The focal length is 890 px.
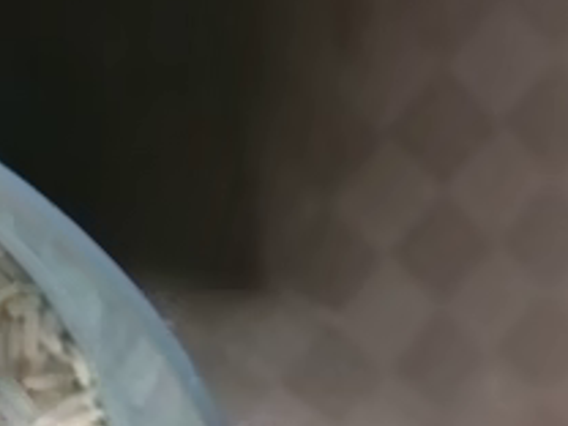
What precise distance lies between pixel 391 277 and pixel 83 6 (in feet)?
0.188

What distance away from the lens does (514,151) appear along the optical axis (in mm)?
133

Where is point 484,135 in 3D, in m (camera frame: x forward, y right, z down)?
(0.131, 0.028, -0.011)

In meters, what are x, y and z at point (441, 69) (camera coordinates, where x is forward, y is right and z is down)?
(0.127, 0.021, -0.020)

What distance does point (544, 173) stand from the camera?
0.135 meters

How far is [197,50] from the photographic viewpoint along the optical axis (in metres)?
0.116

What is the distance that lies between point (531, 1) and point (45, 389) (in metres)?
0.085

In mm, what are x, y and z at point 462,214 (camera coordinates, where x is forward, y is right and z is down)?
(132, 26, 0)

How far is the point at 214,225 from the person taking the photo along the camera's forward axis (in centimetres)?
12.1

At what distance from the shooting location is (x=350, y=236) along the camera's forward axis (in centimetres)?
12.8

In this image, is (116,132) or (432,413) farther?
(432,413)

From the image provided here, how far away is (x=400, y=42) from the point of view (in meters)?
0.124

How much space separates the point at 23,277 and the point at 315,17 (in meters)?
0.052

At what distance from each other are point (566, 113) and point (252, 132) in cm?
4.7

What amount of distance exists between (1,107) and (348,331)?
2.28 inches

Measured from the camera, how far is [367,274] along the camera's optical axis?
130mm

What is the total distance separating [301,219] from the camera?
4.91 inches

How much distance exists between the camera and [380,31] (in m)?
0.123

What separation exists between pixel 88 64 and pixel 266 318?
0.140 ft

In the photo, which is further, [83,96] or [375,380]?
[375,380]
